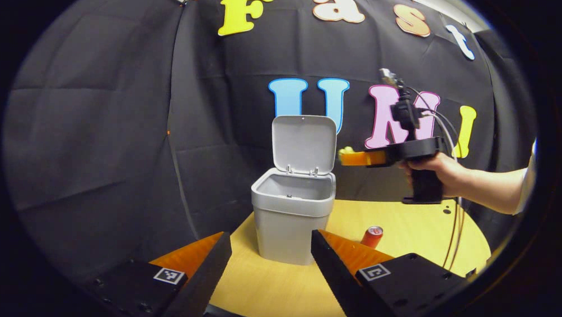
the small grey garbage bin seen at x=293, y=213/the red pop can seen at x=371, y=236 closer to camera: the small grey garbage bin
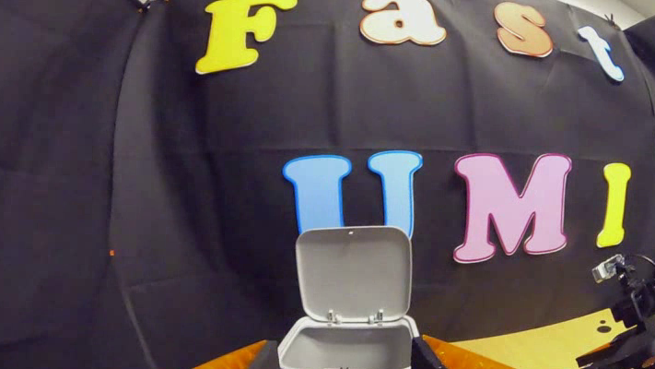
the surface at x=333, y=350/the surface at x=119, y=209 closer to camera: the surface at x=333, y=350
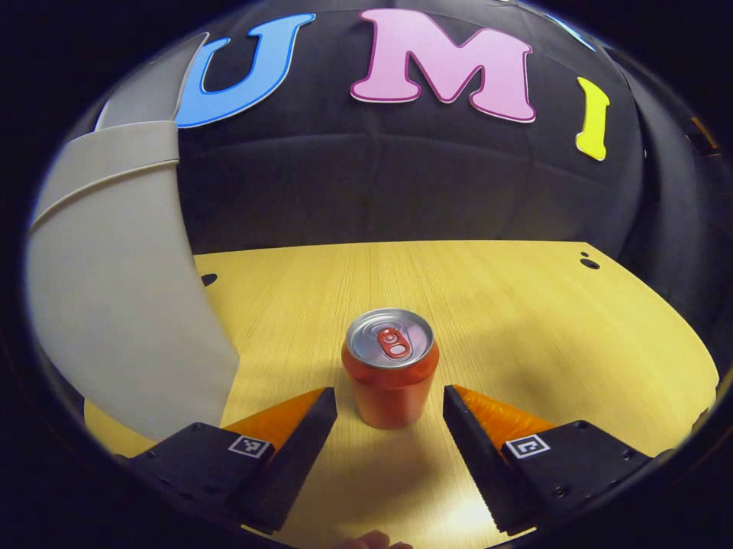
the surface at x=569, y=239/the yellow wooden desktop seen at x=530, y=321 closer to camera: the yellow wooden desktop seen at x=530, y=321
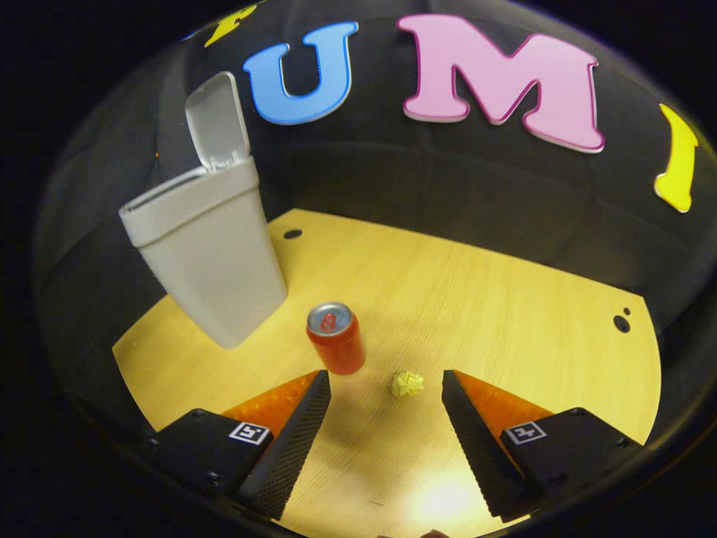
the bin seen at x=207, y=250/the wooden table seen at x=494, y=299 closer to camera: the bin
